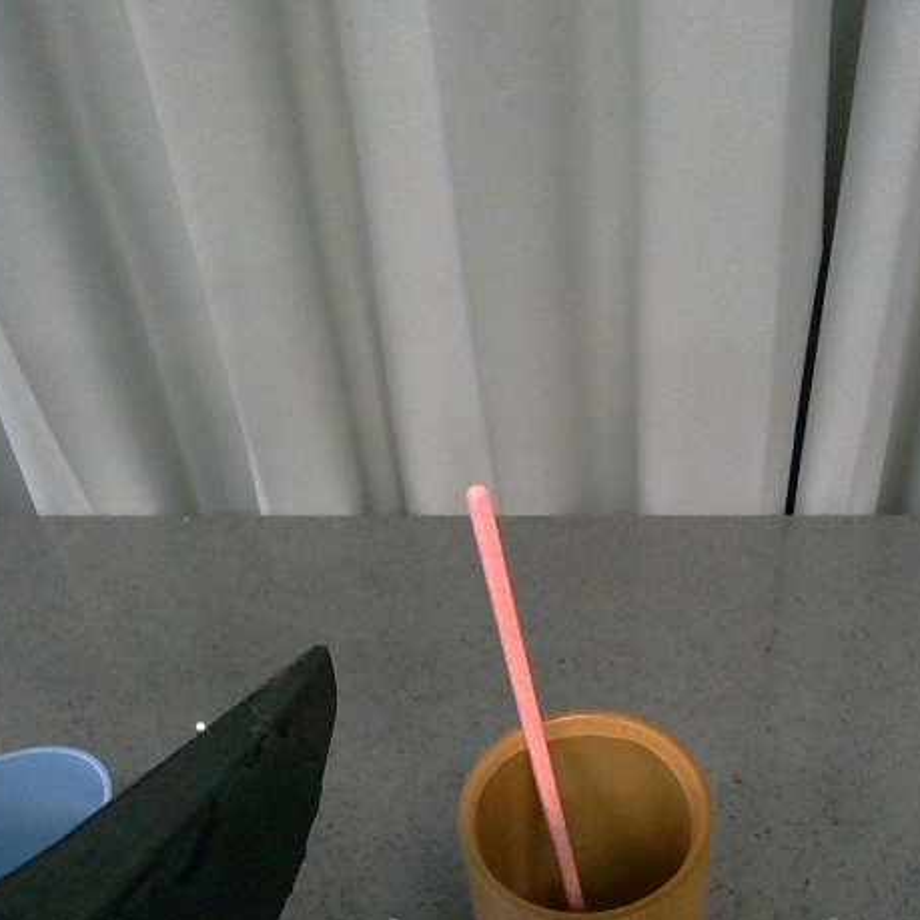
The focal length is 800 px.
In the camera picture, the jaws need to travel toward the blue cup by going down.
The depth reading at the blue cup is 0.30 meters.
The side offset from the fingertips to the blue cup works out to 0.23 meters left.
